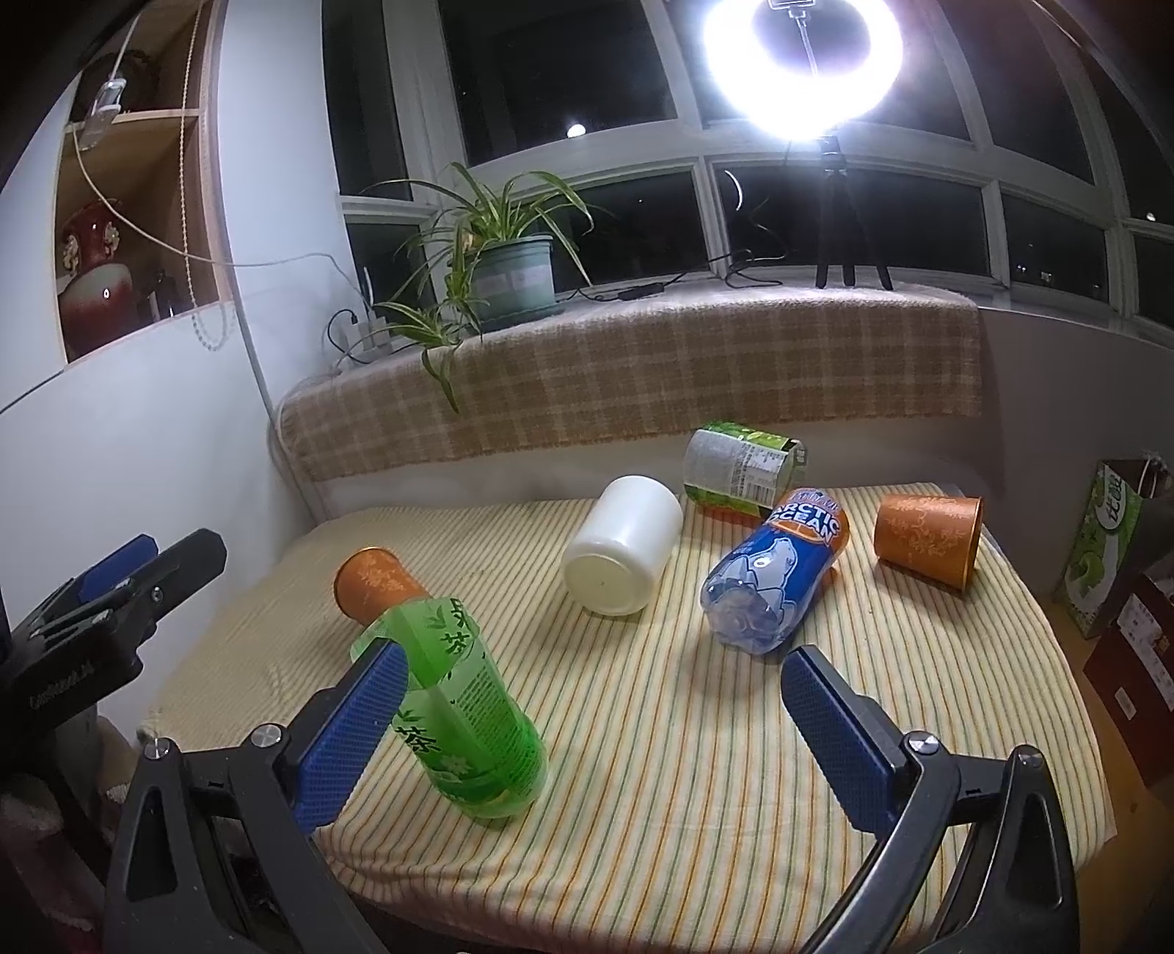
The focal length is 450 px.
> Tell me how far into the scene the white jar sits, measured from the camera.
Roughly 308 mm.
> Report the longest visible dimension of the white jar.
Roughly 116 mm.
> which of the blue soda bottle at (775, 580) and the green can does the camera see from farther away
The green can.
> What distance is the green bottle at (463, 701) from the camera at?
Roughly 168 mm.
